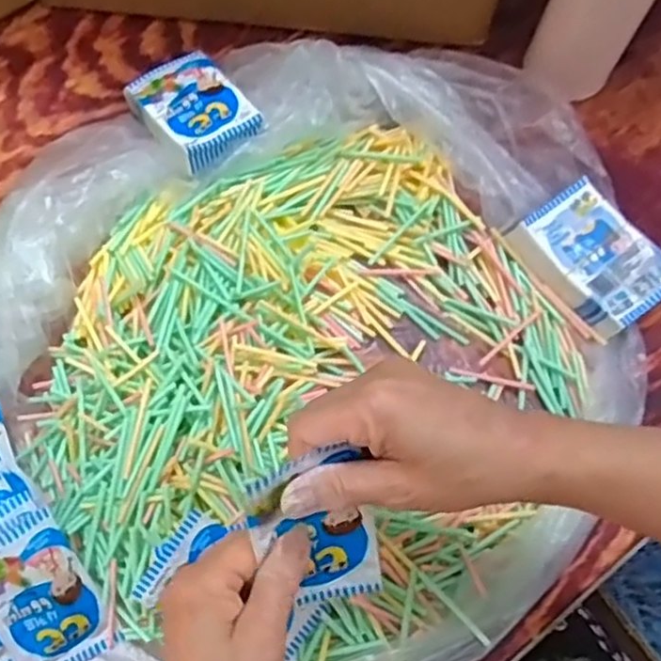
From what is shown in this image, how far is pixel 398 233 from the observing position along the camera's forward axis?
0.565 meters

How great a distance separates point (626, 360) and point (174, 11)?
473mm

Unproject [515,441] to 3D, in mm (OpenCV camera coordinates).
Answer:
(80, 50, 320)

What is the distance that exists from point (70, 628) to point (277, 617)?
17.2 cm

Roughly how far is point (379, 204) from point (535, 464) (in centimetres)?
31.0

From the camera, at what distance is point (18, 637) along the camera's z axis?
40.1 centimetres

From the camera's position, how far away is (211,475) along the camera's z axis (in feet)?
1.449

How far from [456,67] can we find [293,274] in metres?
0.218

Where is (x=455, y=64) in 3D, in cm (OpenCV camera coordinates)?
(9.3, -20.1, 61.0)

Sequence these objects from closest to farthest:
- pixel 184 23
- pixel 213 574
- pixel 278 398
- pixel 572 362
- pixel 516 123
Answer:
pixel 213 574
pixel 278 398
pixel 572 362
pixel 516 123
pixel 184 23

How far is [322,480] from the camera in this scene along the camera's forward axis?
32.8 cm

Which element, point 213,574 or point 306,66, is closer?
point 213,574

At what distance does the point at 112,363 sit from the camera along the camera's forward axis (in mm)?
479

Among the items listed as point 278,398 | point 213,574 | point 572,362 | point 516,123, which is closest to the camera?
point 213,574

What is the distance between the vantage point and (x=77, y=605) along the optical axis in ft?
1.351

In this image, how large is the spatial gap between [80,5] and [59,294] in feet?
0.997

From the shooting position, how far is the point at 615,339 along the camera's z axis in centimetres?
55.3

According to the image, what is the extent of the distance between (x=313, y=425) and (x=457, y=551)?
0.183m

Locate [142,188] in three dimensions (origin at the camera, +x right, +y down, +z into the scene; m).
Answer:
(-0.144, -0.105, 0.547)

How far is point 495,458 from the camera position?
0.315 m

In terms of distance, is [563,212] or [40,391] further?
[563,212]

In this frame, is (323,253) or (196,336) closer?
(196,336)

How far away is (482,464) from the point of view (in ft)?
1.026
